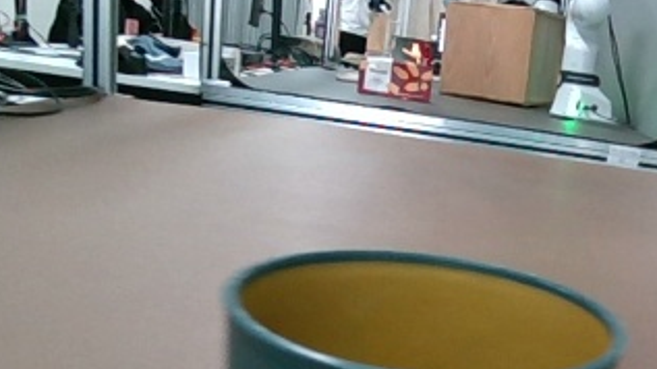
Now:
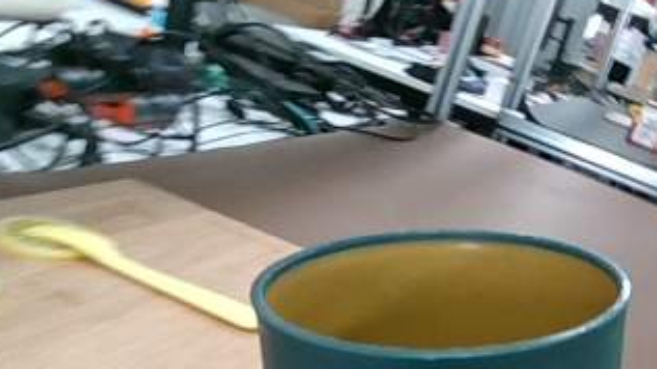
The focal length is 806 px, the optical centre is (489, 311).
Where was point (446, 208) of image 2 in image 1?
[74, 166]
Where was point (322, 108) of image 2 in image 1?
out of view
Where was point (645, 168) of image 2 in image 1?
[381, 110]
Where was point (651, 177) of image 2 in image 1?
[391, 117]
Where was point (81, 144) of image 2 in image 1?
out of view
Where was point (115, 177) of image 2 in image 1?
out of view
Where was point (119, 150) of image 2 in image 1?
out of view
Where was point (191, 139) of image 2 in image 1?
out of view
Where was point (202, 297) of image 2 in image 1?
out of view
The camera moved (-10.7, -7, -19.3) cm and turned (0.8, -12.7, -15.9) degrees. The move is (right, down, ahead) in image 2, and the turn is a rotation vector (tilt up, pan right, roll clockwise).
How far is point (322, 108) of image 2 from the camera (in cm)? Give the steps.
In image 1: out of view, so can't triangulate
Estimated depth ≈ 129.7 cm
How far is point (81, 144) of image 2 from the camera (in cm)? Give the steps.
In image 1: out of view, so can't triangulate
Estimated depth ≈ 71.8 cm
